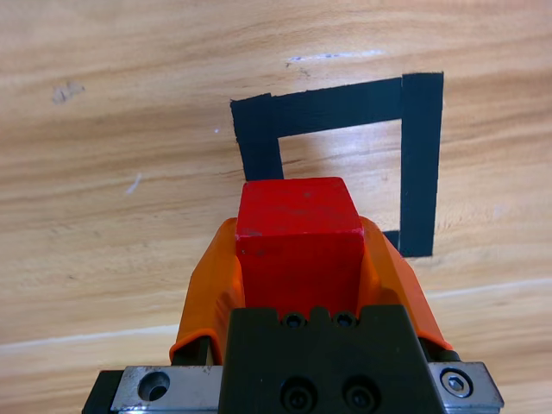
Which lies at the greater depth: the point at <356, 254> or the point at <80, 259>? the point at <80, 259>
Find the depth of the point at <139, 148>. about 172 mm
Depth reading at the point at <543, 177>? about 182 mm
